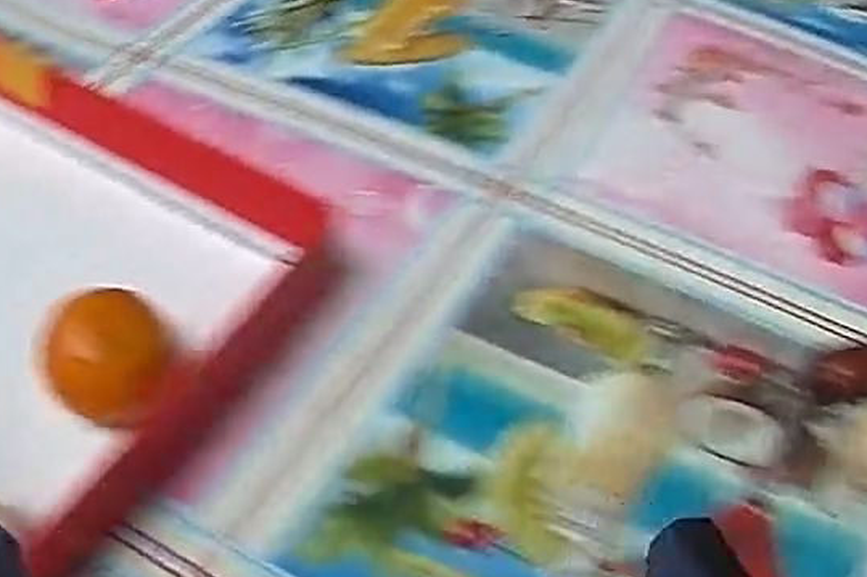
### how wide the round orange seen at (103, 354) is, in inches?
around 1.2 in

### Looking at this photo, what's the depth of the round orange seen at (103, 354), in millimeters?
around 210 mm

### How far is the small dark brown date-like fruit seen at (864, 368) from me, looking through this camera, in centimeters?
around 21.7 cm

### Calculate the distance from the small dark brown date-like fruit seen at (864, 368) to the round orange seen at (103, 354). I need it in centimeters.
around 18.0 cm

